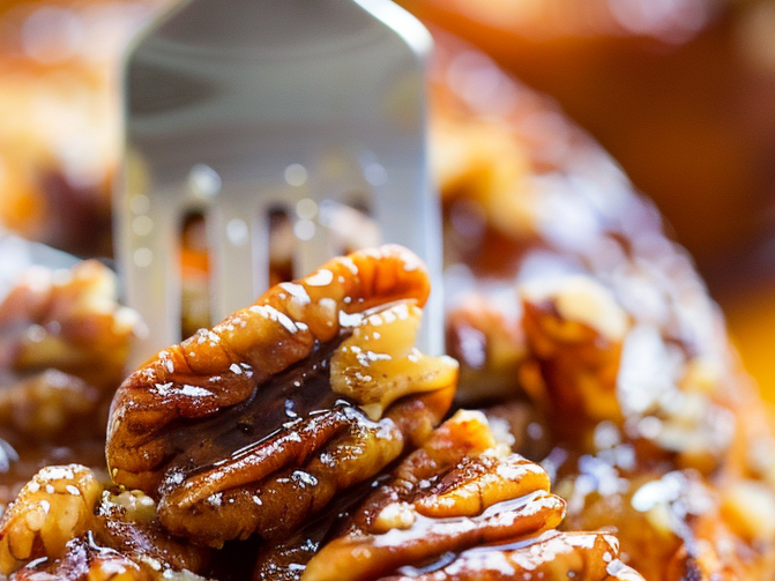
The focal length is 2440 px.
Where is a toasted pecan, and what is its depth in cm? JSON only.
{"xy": [284, 402], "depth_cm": 19.2}
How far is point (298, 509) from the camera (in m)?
0.19
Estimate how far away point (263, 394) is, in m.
0.19
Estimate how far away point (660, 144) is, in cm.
28.7
